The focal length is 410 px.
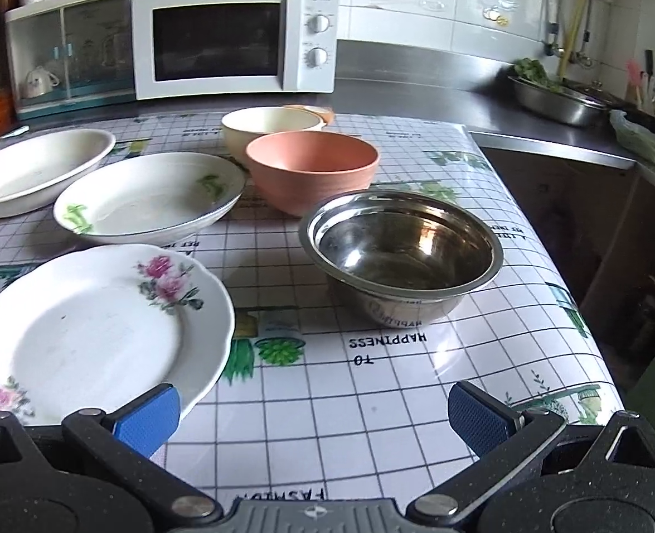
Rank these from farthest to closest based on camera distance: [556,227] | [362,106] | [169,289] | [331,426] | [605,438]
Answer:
[556,227] → [362,106] → [169,289] → [331,426] → [605,438]

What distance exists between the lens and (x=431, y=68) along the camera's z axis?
1.17 meters

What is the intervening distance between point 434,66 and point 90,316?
1.24m

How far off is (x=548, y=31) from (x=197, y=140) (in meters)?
1.29

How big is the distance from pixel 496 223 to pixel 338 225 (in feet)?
0.57

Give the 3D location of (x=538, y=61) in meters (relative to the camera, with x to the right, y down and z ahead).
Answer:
(0.696, -0.681, 1.126)

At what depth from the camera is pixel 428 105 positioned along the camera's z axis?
91.5cm

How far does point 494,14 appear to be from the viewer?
1.10m

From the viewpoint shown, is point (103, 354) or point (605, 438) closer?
point (605, 438)

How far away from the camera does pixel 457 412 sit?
0.12 meters

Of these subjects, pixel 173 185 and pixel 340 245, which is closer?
pixel 340 245

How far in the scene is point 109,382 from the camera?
0.20m

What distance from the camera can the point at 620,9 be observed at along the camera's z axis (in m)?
1.01

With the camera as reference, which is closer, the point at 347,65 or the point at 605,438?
the point at 605,438

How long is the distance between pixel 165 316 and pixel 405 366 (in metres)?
0.15

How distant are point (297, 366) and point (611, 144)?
113.8 cm

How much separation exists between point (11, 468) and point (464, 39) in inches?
55.96

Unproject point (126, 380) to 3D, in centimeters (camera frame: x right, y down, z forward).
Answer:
(-10.8, 6.1, 20.0)

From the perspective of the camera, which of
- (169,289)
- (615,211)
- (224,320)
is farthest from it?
(615,211)

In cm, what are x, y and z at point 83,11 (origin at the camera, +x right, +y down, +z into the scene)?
(-57.6, -62.3, 73.3)

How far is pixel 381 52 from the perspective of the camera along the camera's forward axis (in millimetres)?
1129

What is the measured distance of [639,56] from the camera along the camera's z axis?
3.322 feet

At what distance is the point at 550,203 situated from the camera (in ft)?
4.91
